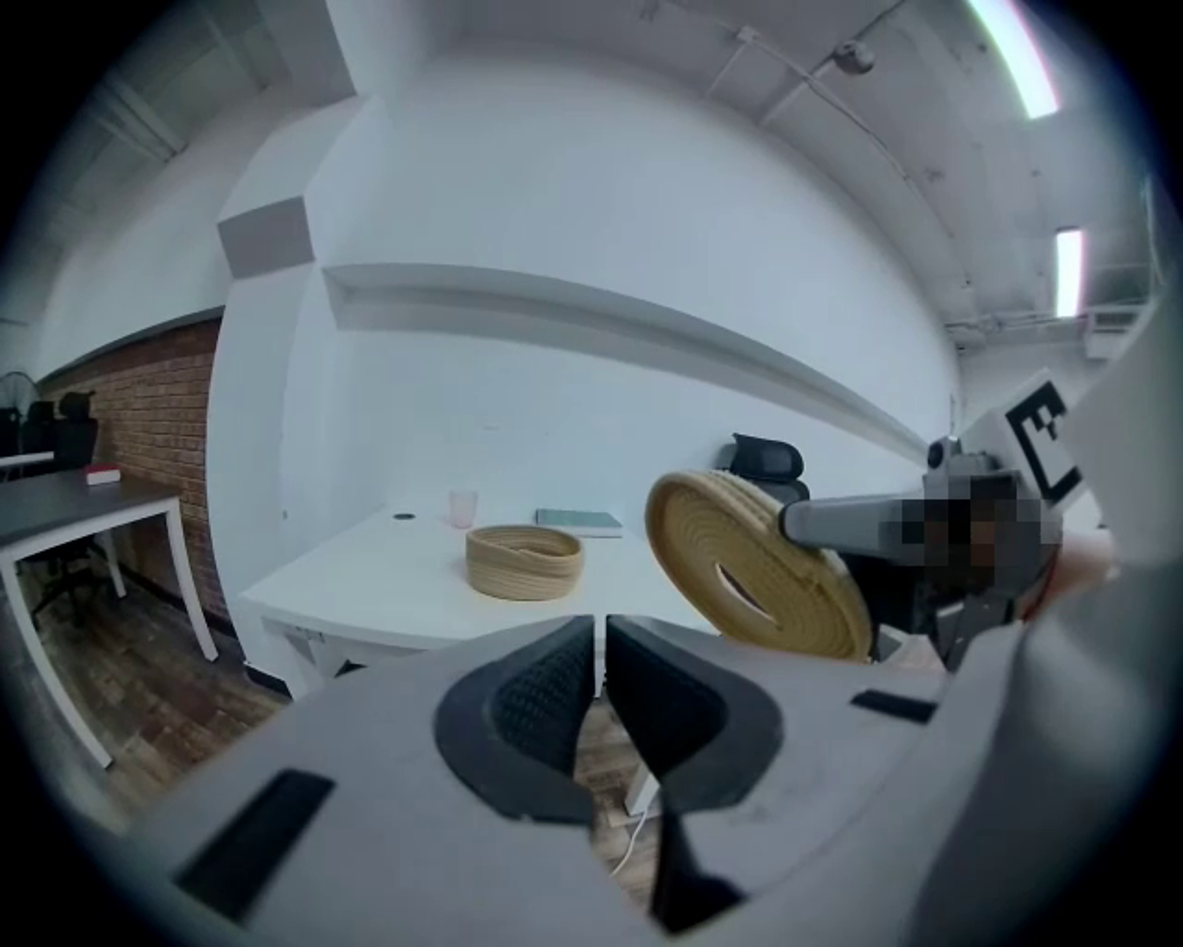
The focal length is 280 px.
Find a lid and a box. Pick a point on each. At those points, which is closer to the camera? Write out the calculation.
Lid: pixel (749, 565), depth ≈ 18.7 cm
Box: pixel (522, 561), depth ≈ 41.5 cm
Depths: 18.7 < 41.5
Answer: lid
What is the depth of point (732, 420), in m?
1.052
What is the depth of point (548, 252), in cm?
66.5
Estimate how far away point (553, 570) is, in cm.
42.7
